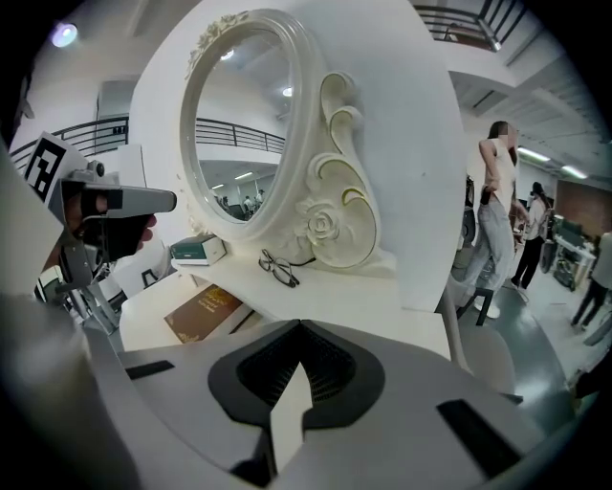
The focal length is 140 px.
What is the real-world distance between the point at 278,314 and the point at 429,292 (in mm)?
288

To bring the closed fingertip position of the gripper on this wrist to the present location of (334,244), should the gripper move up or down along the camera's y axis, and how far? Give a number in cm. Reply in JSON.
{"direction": "up", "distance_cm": 5.8}

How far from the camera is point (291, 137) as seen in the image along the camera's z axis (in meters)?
0.194

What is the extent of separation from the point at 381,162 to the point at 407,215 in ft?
0.310

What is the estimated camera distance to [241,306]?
0.923 ft

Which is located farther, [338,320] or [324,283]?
[324,283]

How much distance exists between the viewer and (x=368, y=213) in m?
0.196

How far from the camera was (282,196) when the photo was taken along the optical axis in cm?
24.4

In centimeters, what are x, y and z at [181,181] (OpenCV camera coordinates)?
(-45.9, -24.9, 41.4)

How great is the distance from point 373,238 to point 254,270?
25.4 cm

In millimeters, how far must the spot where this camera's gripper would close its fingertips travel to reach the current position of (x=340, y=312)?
96

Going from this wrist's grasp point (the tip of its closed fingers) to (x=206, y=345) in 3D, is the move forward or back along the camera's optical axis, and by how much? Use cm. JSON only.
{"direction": "back", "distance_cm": 4.5}

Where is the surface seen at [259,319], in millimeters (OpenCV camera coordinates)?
(-100, 160, 298)

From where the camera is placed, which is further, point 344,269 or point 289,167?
point 344,269

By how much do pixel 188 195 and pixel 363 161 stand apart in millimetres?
561

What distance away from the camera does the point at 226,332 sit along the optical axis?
0.244 metres

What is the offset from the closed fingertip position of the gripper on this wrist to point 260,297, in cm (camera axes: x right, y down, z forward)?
(-6.5, 2.9, 12.1)

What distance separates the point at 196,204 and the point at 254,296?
0.403 m

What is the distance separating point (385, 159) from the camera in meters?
0.181

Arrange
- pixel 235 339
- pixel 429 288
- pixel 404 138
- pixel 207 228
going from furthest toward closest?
pixel 207 228 > pixel 429 288 > pixel 404 138 > pixel 235 339

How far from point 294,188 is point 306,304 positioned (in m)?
0.185

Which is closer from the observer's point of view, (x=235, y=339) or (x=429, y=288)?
(x=235, y=339)

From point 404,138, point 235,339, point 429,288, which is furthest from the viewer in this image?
point 429,288

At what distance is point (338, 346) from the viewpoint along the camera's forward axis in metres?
0.069

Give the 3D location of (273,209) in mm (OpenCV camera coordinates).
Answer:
(-59, -73, 265)

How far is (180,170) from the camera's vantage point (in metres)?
0.389

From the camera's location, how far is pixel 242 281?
11.00 inches
